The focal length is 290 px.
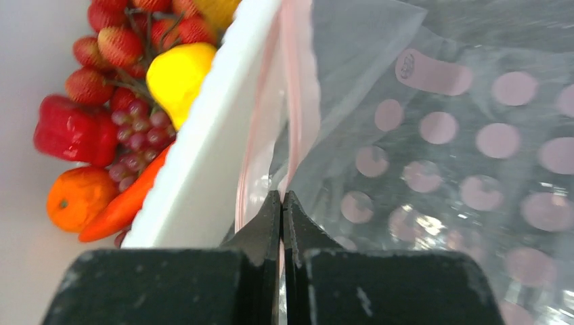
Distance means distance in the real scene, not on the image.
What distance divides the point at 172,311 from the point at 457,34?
0.28 m

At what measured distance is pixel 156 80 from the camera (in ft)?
0.83

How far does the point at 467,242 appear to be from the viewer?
0.22 metres

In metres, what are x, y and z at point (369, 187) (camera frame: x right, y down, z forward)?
(0.070, 0.020, 0.244)

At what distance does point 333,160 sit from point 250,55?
0.15 meters

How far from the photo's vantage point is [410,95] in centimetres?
24.0

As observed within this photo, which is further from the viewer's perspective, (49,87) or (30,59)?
(49,87)

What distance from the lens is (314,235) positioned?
8.9 centimetres

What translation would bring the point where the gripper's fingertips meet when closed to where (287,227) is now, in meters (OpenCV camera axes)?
(0.002, 0.005, -0.051)

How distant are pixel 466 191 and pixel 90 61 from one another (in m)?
0.36

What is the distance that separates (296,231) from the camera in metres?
0.09

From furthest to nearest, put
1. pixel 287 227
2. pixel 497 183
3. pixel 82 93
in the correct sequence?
1. pixel 82 93
2. pixel 497 183
3. pixel 287 227

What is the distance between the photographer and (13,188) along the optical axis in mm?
313

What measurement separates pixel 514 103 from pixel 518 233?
0.10m

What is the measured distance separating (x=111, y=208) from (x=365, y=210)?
0.23 m

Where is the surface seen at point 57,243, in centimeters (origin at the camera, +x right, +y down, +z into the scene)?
(-24.7, 8.6, 31.4)

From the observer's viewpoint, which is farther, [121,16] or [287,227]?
[121,16]

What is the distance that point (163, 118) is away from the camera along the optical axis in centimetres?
28.5

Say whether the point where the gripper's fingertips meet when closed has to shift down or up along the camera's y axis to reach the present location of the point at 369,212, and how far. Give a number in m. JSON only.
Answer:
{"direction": "down", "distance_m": 0.024}

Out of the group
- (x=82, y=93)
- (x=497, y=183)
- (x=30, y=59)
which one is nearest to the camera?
(x=497, y=183)

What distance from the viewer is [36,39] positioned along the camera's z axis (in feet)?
0.96

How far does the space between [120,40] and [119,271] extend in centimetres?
29.6

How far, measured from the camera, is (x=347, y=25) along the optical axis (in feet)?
0.86

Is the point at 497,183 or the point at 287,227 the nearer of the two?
the point at 287,227

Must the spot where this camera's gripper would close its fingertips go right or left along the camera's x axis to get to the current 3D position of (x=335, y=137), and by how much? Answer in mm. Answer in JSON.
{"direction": "right", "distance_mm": 45}

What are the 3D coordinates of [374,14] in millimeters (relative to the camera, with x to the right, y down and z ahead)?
(79, -131, 257)

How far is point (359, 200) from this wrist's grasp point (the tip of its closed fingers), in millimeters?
116
